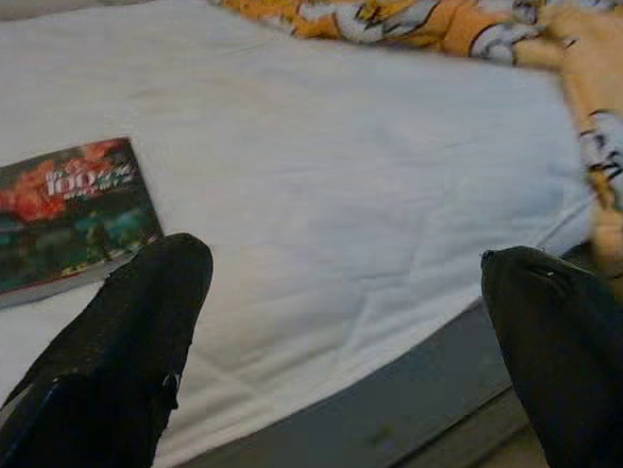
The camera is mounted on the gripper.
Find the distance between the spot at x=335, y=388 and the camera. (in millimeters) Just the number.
327
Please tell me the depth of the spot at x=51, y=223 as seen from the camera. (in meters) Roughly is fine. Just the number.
0.37
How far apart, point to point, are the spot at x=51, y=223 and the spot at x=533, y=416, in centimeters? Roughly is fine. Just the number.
39
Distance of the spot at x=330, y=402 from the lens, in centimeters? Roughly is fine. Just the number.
34
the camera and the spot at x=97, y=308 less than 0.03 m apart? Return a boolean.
false
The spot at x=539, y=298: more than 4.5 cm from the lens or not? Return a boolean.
true
